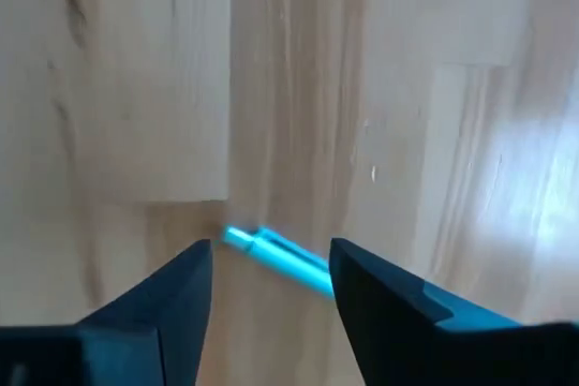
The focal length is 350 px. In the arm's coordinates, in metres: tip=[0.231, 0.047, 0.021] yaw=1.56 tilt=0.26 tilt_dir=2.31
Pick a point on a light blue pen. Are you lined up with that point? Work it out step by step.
Light blue pen: at (280, 253)
Going straight down, the gripper lands at: (253, 225)
Offset right in the image ≈ 0.010 m
Offset up in the image ≈ -0.012 m
Image right, in the arm's axes = (cos(yaw), sin(yaw)) = (cos(1.56), sin(1.56)) = (0.011, 1.000)
Image up, in the arm's axes = (-sin(yaw), cos(yaw)) = (-1.000, 0.011)
Move = offset right · image right + offset up · image up = 0.010 · (0.011, 1.000) + (-0.012) · (-1.000, 0.011) = (0.012, 0.010) m
Target = tip + move = (0.231, 0.047) + (0.012, 0.010) = (0.243, 0.057) m
Distance to move = √(0.012² + 0.010²) = 0.016 m
Lined up (within 0.02 m)? 0.016 < 0.02, so yes
